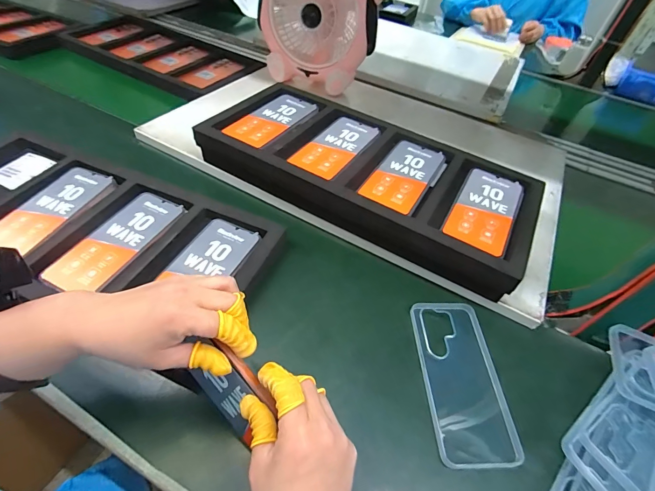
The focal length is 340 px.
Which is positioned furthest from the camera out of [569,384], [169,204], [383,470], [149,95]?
[149,95]

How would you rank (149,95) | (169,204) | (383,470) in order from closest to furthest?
1. (383,470)
2. (169,204)
3. (149,95)

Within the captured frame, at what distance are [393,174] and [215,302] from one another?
332mm

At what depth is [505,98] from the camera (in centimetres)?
84.8

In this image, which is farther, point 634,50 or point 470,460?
point 634,50

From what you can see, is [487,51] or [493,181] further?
[487,51]

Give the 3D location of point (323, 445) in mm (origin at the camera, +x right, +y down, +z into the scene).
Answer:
(-3, 127, 218)

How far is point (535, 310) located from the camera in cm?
42.4

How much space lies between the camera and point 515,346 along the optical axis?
40.8 centimetres

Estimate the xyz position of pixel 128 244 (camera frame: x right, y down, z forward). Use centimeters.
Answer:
(-25.5, -0.1, 43.8)

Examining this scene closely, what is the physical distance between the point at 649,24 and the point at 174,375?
89.40 inches

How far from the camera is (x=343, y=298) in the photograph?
1.414 ft

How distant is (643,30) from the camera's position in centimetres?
152.8

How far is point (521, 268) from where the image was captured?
0.38 meters

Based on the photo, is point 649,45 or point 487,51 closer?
point 487,51

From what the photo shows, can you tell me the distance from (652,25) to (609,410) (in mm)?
2002

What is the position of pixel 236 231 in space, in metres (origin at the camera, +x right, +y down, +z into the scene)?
(-0.124, -0.019, 0.465)

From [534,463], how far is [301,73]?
2.632 feet

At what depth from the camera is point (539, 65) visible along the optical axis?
1.18 metres

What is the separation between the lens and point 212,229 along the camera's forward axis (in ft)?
1.52

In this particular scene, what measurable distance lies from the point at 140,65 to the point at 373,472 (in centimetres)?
91.2

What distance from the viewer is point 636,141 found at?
1.06 metres

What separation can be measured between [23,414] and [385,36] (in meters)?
1.33
